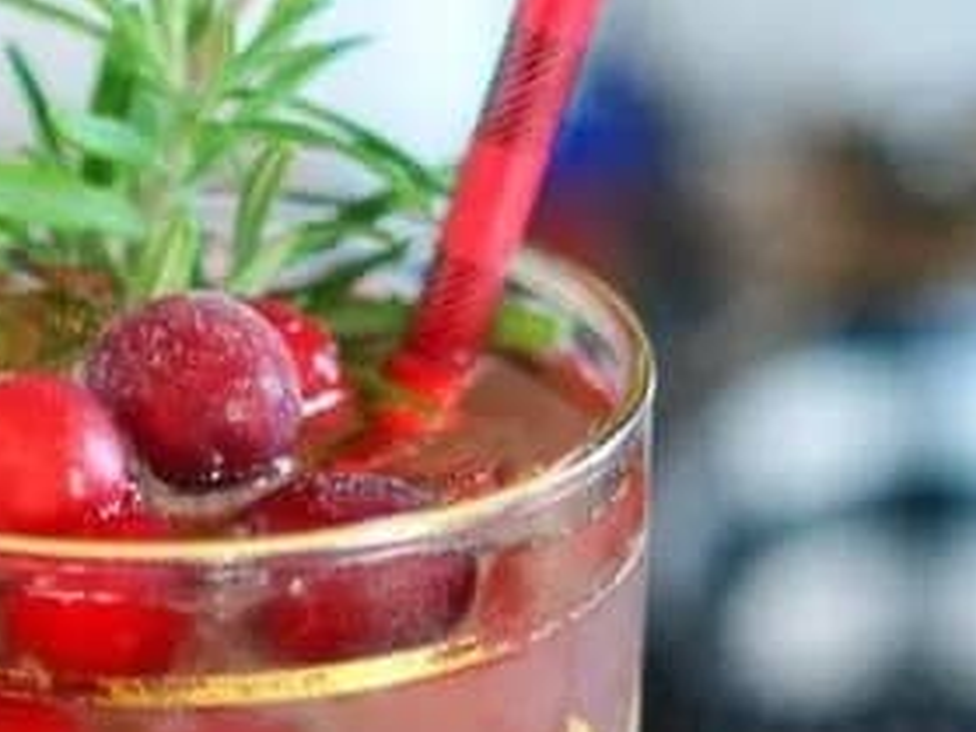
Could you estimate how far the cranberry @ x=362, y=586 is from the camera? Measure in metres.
0.42

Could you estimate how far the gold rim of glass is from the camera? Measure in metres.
0.42

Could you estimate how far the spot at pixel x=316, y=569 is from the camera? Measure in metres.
0.42

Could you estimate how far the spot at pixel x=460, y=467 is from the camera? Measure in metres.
0.45

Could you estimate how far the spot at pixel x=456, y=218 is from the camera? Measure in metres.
0.45

